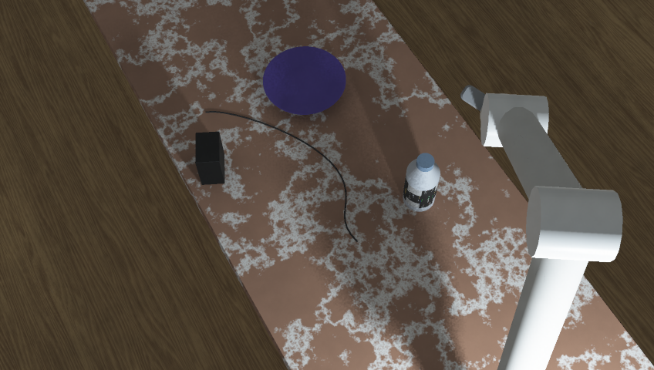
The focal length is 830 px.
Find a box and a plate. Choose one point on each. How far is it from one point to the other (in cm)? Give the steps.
Box: at (210, 158), depth ≈ 147.8 cm
Plate: at (304, 80), depth ≈ 165.2 cm
Difference across the image ≈ 22.7 cm
Depth difference = 165.2 - 147.8 = 17.4 cm
Straight-line distance = √(difference across the image² + depth difference²) = √(22.7² + 17.4²) = 28.6 cm
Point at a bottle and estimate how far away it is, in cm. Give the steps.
Location: (421, 183)
Edges: (404, 178), (437, 185)
Span in pixels = √((437 - 404)² + (185 - 178)²) = 34 px
Actual span ≈ 5.7 cm
Distance = focal length × actual span / span in pixels = 830 × 5.7 / 34 = 139.1 cm
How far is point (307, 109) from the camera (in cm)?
160.7
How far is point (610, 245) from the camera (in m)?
0.81
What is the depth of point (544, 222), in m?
0.81
